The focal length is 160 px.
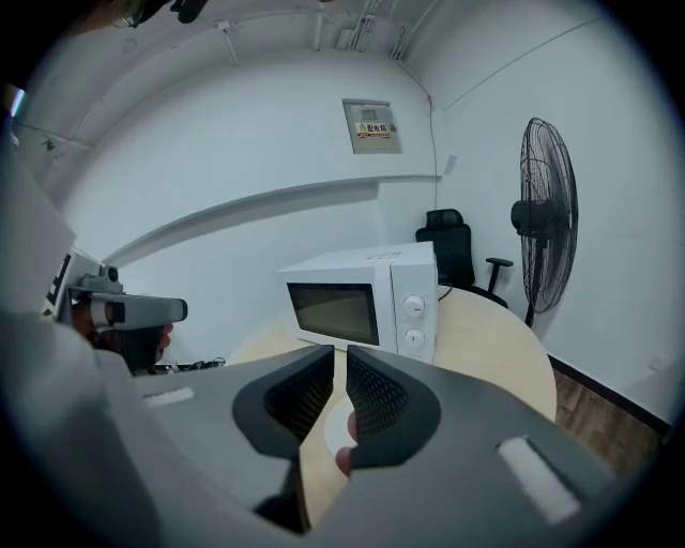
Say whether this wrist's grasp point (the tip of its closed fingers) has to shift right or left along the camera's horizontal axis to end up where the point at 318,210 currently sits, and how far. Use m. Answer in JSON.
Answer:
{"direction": "left", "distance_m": 0.196}

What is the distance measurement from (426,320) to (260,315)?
4.684 ft

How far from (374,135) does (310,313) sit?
1477 mm

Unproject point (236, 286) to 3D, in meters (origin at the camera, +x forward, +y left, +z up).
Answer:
(1.264, 0.935, -0.151)

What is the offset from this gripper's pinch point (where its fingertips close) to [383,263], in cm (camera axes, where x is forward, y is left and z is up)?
(20.3, -8.7, 6.3)

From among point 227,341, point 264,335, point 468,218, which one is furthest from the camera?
point 227,341

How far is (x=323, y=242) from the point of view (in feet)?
4.402

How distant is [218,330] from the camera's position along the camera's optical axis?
1.290 m

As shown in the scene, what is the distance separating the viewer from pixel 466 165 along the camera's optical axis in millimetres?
1038

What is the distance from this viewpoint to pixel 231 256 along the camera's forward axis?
3.999 feet

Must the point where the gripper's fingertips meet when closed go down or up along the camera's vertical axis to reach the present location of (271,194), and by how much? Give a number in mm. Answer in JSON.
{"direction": "up", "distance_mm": 637}

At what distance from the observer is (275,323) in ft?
2.214

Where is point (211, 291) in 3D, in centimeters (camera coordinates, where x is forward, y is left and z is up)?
(122.6, 119.2, -20.5)

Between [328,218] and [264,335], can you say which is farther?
[328,218]

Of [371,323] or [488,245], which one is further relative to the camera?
[488,245]

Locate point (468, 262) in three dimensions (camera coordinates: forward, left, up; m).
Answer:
(1.193, -1.081, 0.054)

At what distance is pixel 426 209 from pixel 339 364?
1.455 metres

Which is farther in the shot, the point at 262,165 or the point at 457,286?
the point at 457,286

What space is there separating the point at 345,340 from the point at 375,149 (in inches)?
55.85

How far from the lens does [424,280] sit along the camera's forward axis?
0.274 metres

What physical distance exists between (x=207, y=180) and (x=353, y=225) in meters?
1.255

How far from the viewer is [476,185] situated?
3.326 ft

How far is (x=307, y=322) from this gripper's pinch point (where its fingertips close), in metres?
0.404

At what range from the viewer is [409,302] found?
288 mm

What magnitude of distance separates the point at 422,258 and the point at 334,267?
0.626ft

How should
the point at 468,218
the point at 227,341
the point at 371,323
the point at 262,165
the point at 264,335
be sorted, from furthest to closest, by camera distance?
1. the point at 227,341
2. the point at 468,218
3. the point at 262,165
4. the point at 264,335
5. the point at 371,323

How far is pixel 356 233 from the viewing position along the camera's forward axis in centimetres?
138.0
